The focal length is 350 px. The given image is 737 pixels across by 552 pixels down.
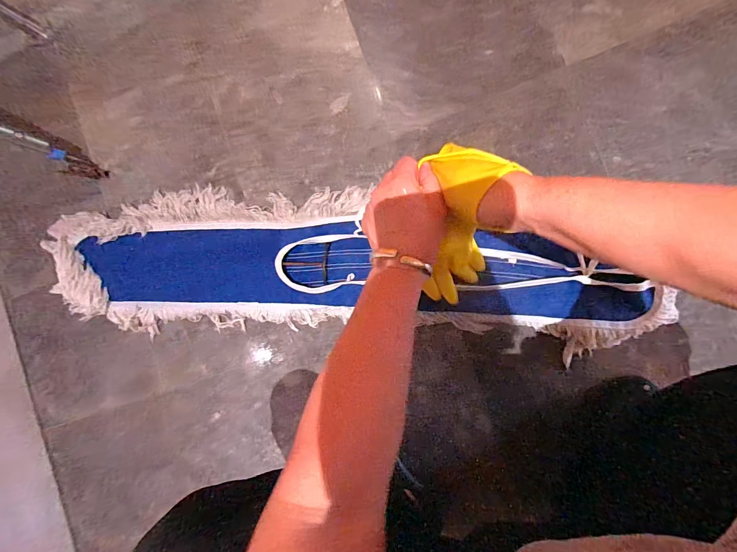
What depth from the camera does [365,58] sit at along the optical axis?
2.008ft

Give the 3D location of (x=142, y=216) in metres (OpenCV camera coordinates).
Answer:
(-0.430, -0.114, 0.663)

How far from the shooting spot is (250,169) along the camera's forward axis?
65.1cm

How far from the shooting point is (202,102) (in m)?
0.658

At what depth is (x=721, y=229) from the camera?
0.679 feet

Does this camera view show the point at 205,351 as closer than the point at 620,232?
No

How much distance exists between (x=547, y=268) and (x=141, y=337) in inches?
29.14

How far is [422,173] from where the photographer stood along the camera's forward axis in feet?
1.181

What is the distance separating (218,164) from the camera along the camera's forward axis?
661mm

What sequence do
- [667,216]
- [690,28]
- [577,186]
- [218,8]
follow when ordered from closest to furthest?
[667,216], [577,186], [690,28], [218,8]

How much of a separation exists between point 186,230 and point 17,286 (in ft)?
1.464

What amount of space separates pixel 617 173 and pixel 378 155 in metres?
0.383

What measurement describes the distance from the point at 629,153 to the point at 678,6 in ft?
0.734

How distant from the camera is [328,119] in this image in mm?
622

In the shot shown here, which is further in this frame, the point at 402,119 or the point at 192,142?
the point at 192,142

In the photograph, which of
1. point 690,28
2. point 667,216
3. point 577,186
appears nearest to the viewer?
point 667,216

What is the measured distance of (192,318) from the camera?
0.660m

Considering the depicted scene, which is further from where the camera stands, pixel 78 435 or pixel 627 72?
pixel 78 435

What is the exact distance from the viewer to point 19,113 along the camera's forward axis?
852mm

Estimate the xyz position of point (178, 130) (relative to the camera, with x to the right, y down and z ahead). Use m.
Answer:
(-0.364, -0.279, 0.666)

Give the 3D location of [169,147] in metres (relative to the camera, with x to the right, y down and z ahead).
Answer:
(-0.384, -0.248, 0.673)

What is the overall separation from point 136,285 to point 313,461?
1.894 ft

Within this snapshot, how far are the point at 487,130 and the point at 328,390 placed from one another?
497 millimetres
